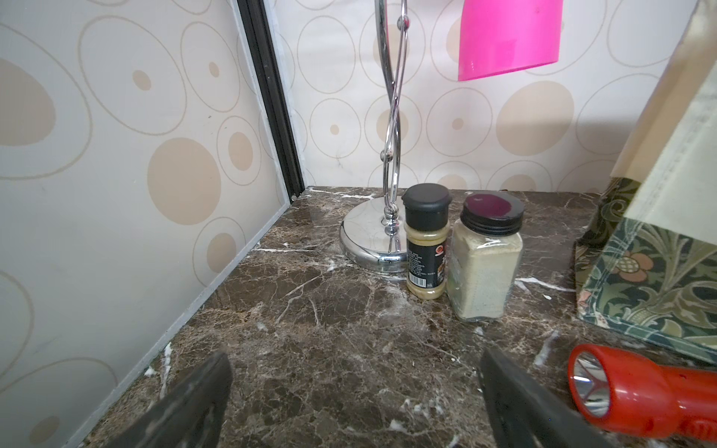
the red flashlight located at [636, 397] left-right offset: Right: 6.3 inches
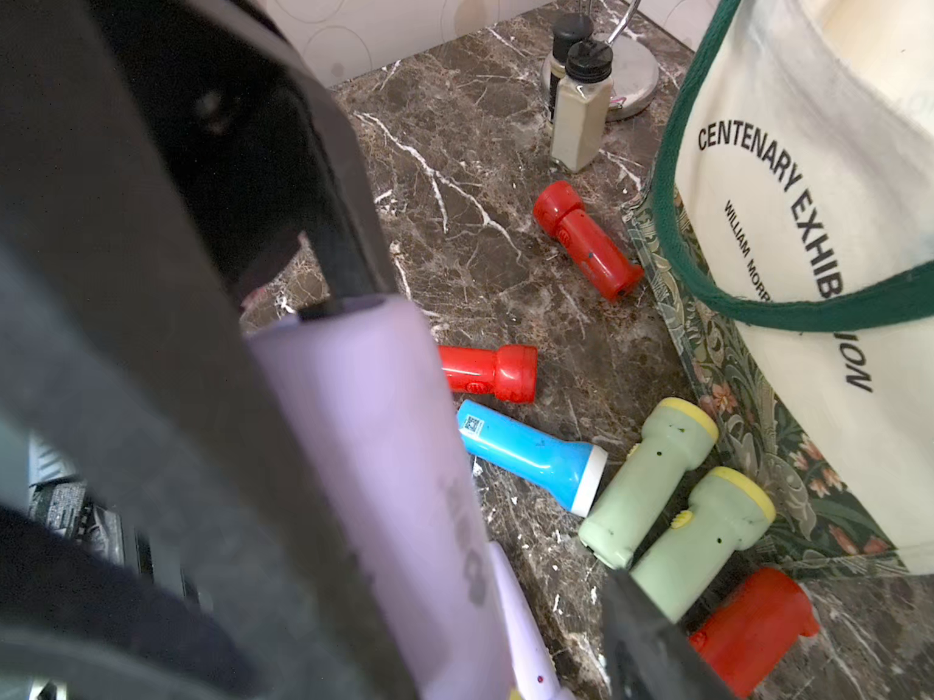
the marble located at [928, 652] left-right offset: Right: 11.6 inches
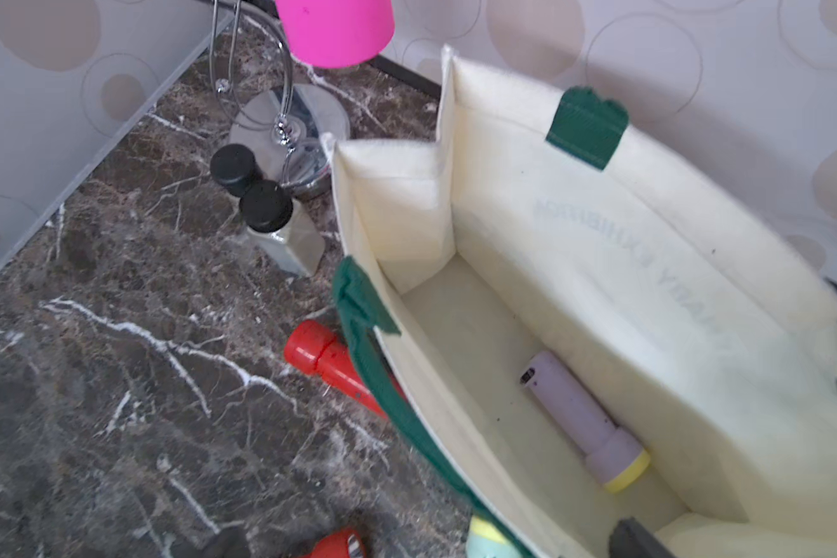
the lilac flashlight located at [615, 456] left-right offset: Right: 5.9 inches
